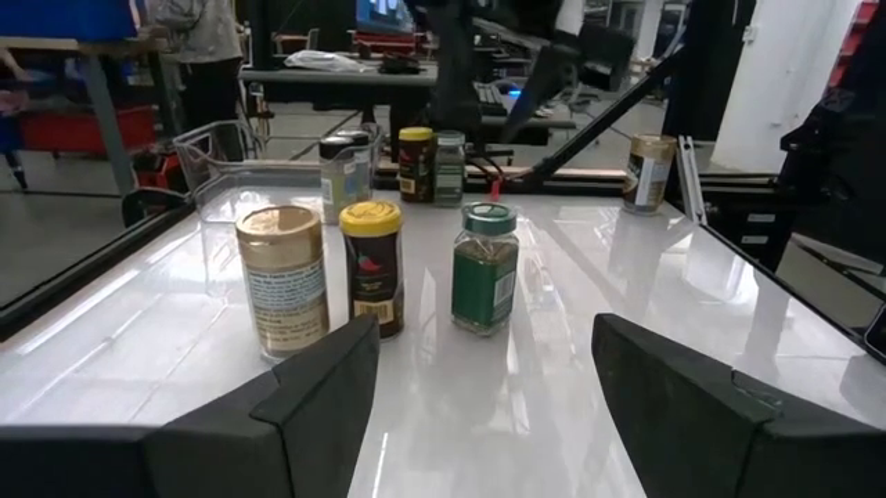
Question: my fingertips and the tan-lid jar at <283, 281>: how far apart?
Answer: 23.9 cm.

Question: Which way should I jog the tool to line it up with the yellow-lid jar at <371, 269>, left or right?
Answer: Left.

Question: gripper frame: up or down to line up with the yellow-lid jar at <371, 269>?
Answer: Down.

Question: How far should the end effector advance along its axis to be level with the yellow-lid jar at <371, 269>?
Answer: 22.7 cm.

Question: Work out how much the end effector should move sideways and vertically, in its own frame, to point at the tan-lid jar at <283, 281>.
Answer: 12.6 cm left, 7.0 cm down.

